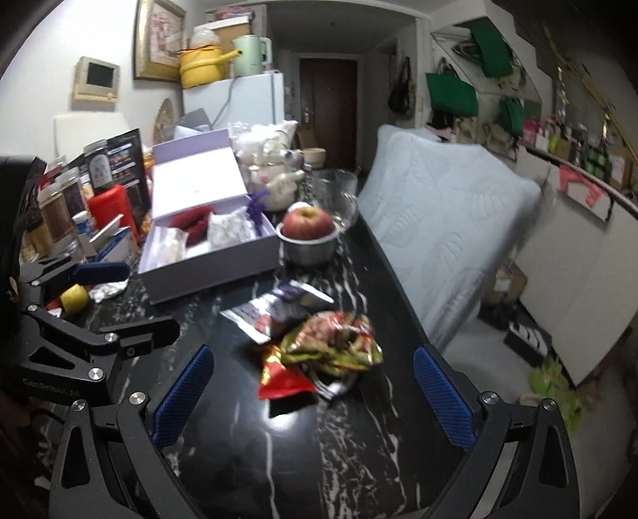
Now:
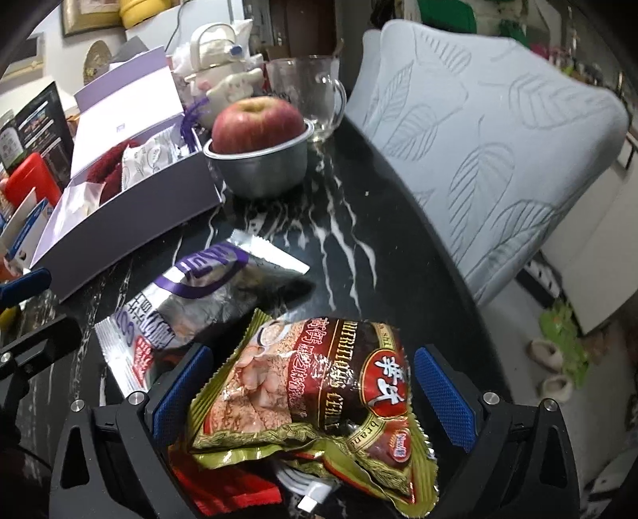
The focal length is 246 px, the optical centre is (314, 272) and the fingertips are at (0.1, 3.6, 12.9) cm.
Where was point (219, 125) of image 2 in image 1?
[288, 221]
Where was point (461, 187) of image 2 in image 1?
[430, 265]
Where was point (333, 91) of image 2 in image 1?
[351, 202]
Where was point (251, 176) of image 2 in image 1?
[303, 253]
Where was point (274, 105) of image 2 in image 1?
[319, 214]
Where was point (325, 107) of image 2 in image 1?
[346, 211]
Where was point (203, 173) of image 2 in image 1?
[275, 247]
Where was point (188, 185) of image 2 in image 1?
[264, 253]
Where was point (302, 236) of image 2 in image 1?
[329, 288]
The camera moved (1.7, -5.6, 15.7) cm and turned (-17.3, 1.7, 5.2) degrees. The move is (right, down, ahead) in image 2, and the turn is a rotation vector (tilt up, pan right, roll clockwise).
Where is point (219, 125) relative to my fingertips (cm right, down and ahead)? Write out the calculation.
Same point in image 1: (288, 221)
Lens distortion: too large to triangulate
Depth ≈ 15.9 cm
Right of the camera ≈ -7.4 cm
Down from the camera ≈ -11.6 cm
Offset = (right, down, depth) - fingertips = (-7.4, -11.6, 15.9) - (0.1, 3.6, 12.9) = (-7.5, -15.2, 3.0) cm
If I closed now, would that point be between the fingertips? no
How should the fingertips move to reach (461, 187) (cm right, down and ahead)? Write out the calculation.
Same point in image 1: (430, 265)
Lens distortion: too large to triangulate
Depth ≈ 25.2 cm
Right of the camera ≈ 18.2 cm
Down from the camera ≈ -10.5 cm
Offset = (right, down, depth) - fingertips = (18.2, -10.5, 25.2) - (0.1, 3.6, 12.9) = (18.1, -14.1, 12.3) cm
If I closed now, would that point be between the fingertips? no
